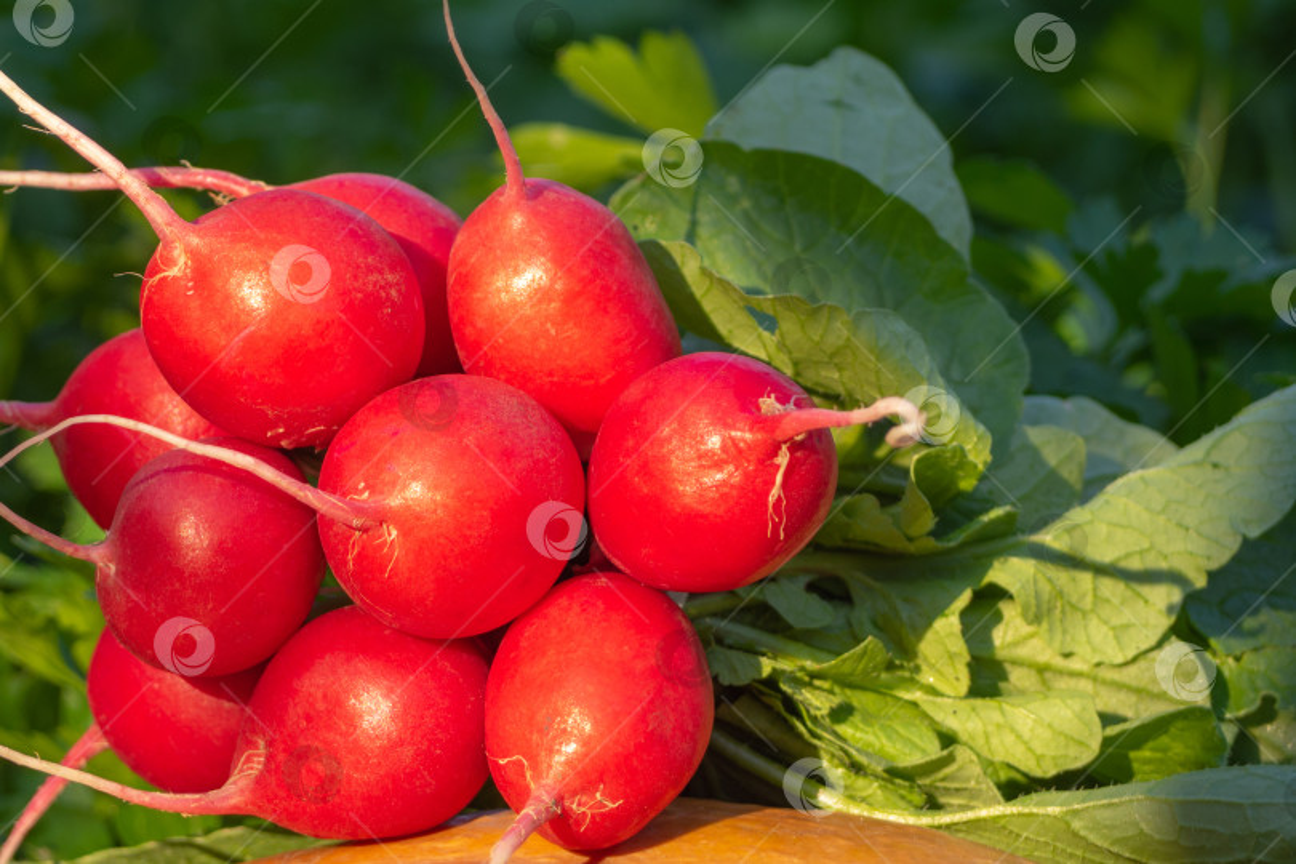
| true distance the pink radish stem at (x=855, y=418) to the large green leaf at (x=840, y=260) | 70 mm |
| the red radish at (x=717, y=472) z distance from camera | 210 mm |
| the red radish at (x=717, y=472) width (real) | 26 mm |
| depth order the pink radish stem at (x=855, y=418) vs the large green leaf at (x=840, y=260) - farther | the large green leaf |
